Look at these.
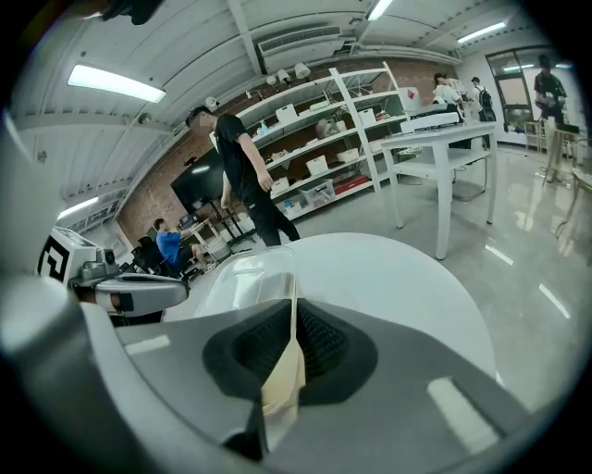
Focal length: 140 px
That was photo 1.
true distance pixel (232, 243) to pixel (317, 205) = 2.0 m
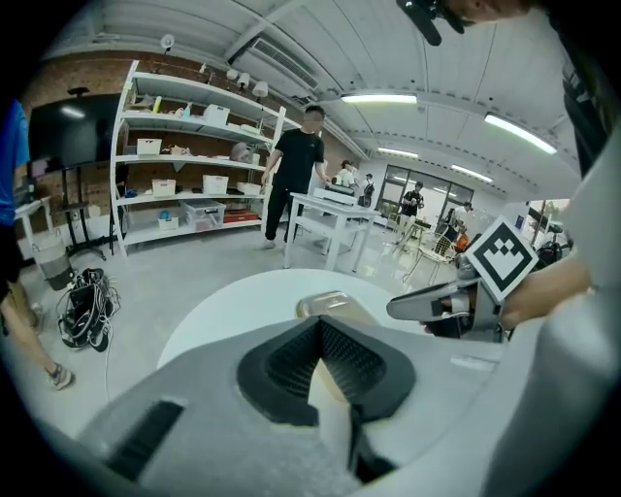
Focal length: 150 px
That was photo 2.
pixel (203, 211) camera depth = 1.4 m
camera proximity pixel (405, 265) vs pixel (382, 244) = pixel (405, 265)
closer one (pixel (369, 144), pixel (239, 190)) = pixel (239, 190)
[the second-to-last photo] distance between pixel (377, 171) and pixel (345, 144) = 0.8 m
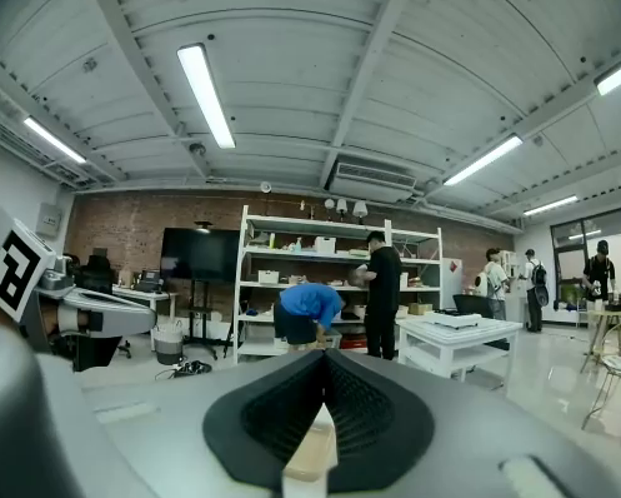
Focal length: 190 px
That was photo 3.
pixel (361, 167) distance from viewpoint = 2.5 m
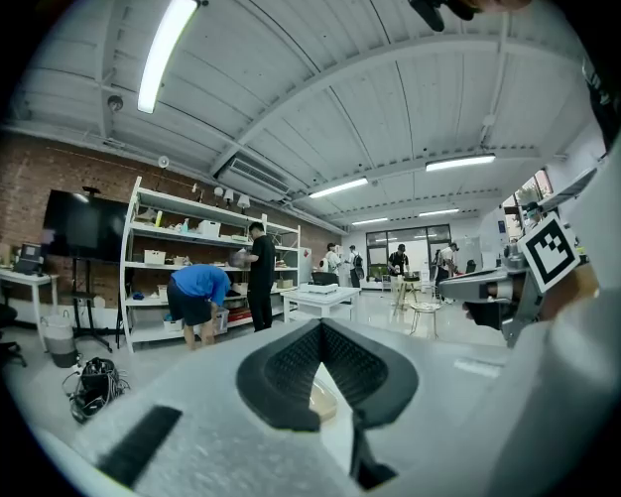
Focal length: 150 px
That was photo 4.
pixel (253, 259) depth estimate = 1.9 m
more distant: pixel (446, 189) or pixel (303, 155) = pixel (446, 189)
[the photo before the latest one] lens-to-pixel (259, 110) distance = 1.9 m
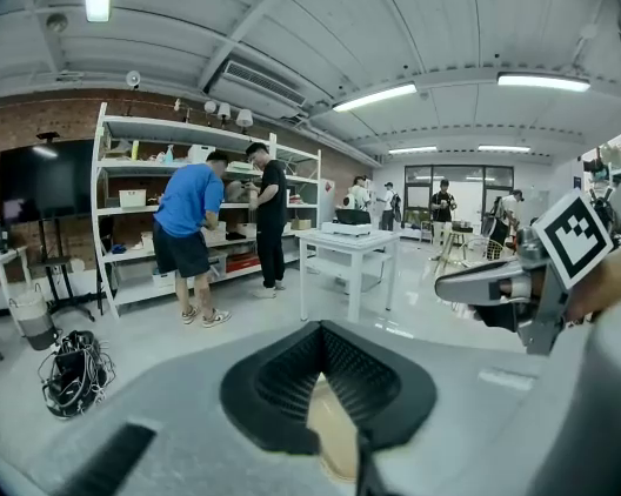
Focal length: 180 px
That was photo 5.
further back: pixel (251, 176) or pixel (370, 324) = pixel (251, 176)
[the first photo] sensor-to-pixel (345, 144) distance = 2.2 m
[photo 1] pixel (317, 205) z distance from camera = 2.0 m
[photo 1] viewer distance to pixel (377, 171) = 2.2 m
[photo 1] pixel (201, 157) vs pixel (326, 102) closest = pixel (326, 102)
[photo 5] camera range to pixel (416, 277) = 2.5 m
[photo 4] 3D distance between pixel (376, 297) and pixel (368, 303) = 0.9 m
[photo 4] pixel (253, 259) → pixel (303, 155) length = 1.9 m
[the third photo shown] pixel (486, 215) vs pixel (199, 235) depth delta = 0.9 m
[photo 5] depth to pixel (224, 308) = 1.7 m
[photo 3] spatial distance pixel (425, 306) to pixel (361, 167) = 2.3 m
